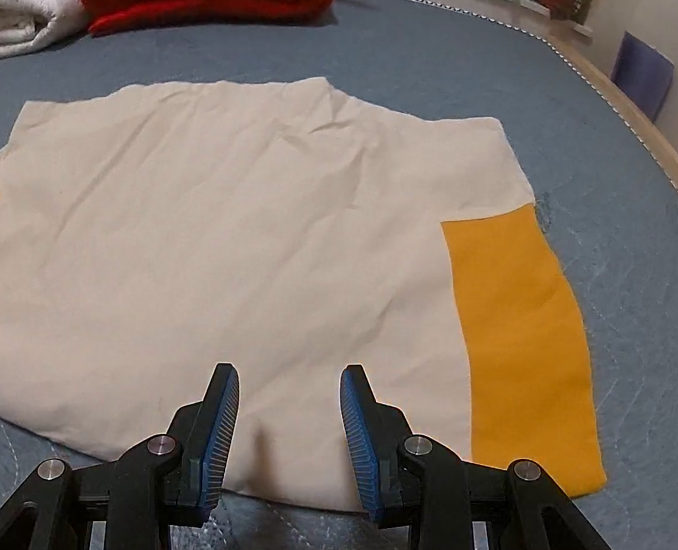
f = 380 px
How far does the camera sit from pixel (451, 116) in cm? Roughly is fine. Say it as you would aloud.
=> Fifty centimetres
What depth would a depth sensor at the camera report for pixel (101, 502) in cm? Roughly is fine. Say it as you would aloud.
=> Six centimetres
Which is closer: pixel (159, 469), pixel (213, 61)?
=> Pixel (159, 469)
